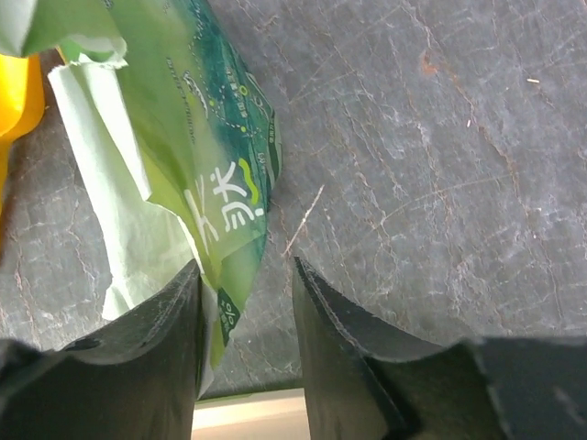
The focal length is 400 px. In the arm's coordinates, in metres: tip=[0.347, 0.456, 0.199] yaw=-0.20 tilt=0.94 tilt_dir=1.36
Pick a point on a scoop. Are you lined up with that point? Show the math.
Scoop: pixel (0, 89)
Where the gripper would land if lowered straight down: (249, 264)
Error right in the picture ≈ -0.196 m
Error up in the picture ≈ 0.133 m
Picture right, in the arm's axes = (cos(yaw), sin(yaw)) = (cos(-0.20), sin(-0.20)) = (0.980, -0.199)
Picture up, in the arm's axes = (-sin(yaw), cos(yaw)) = (0.199, 0.980)
Move = error right · picture right + error up · picture up = -0.196 · (0.980, -0.199) + 0.133 · (0.199, 0.980) = (-0.166, 0.169) m
Target = tip + move = (0.347, 0.456) + (-0.166, 0.169) = (0.181, 0.625) m
Distance to move = √((-0.166)² + 0.169²) = 0.237 m
Lined up (within 0.02 m)? 0.237 ≥ 0.02, so no
